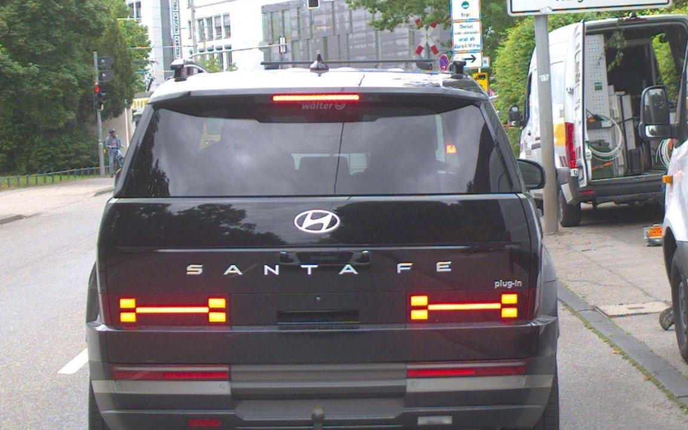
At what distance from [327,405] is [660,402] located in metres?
3.77

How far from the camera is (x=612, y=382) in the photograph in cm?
1168

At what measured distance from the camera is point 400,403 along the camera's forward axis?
7.55 meters

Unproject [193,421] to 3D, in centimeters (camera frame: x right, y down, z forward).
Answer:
(-54, 74, 746)

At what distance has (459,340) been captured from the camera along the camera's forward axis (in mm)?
7483

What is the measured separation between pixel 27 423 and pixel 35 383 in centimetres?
173

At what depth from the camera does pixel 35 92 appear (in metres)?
63.6

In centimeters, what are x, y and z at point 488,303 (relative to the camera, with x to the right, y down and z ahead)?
(52, 32, 745)

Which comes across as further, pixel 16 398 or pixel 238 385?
pixel 16 398

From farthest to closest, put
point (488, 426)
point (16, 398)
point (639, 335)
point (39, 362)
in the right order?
point (639, 335)
point (39, 362)
point (16, 398)
point (488, 426)

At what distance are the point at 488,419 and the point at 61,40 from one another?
5452 centimetres

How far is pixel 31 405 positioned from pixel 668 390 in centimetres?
348

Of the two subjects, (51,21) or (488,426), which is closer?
(488,426)

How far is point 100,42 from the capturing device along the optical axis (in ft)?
240

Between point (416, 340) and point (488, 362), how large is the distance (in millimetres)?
289

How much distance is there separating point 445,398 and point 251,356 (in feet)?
2.36

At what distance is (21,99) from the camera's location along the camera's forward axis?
63.7m

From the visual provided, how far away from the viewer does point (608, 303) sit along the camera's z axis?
1635cm

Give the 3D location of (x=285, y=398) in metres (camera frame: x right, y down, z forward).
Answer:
(-0.21, 0.66, 7.47)

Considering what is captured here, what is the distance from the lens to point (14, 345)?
14.0 meters

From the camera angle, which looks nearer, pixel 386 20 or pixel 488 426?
pixel 488 426

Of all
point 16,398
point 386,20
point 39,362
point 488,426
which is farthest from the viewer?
point 386,20

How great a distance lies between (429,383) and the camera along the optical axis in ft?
24.4
